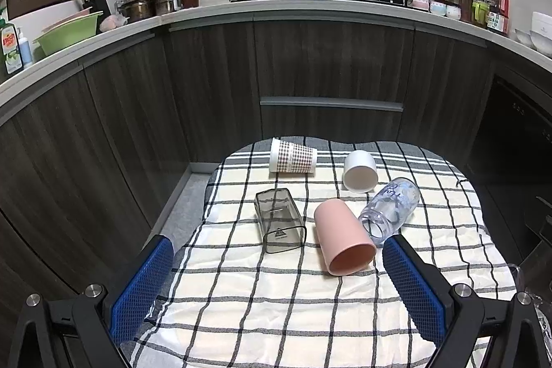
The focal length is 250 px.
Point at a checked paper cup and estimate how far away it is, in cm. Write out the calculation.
Position in the image: (293, 156)
Endpoints: (270, 155), (316, 161)
Apparent size = sqrt((316 - 270)**2 + (161 - 155)**2) = 46 px
Real size ~ 9.4 cm
Depth = focal length * real size / apparent size = 250 * 9.4 / 46 = 51.1 cm
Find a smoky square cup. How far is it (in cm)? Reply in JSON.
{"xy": [279, 226], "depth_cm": 35.5}
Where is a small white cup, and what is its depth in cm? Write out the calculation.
Position in the image: (359, 171)
Endpoints: (360, 150), (360, 192)
Apparent size = 192 - 150 = 42 px
Real size ~ 8.3 cm
Depth = focal length * real size / apparent size = 250 * 8.3 / 42 = 49.4 cm
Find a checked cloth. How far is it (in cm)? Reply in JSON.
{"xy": [281, 319], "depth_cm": 29.5}
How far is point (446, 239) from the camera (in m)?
0.37
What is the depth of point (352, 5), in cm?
71.0
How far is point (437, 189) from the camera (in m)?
0.47
